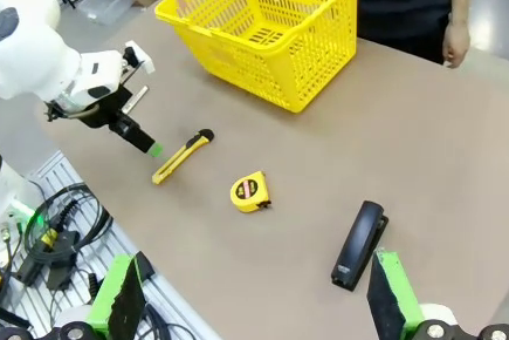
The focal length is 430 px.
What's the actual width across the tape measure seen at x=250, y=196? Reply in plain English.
It's about 5.7 cm across.
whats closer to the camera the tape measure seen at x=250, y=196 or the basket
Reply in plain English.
The nearer one is the tape measure.
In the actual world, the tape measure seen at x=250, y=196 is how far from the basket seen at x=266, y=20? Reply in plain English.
roughly 47.8 cm
